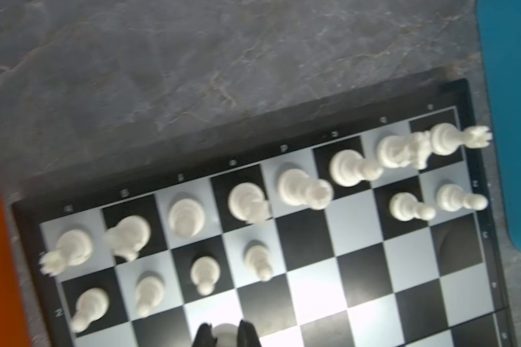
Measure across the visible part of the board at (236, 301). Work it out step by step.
Actual span ~ 27.4 cm
Endpoints: (51, 337), (497, 252)
Apparent span = sqrt((497 - 51)**2 + (337 - 252)**2) = 454 px
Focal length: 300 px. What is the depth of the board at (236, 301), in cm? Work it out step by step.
Distance from the camera = focal length * actual span / apparent span = 300 * 27.4 / 454 = 18.1 cm
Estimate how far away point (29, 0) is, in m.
0.173
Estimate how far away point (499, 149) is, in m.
0.201
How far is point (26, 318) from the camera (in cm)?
17.6
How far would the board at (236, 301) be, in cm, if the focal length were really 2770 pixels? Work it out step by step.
Distance from the camera = focal length * actual span / apparent span = 2770 * 27.4 / 454 = 167.2 cm
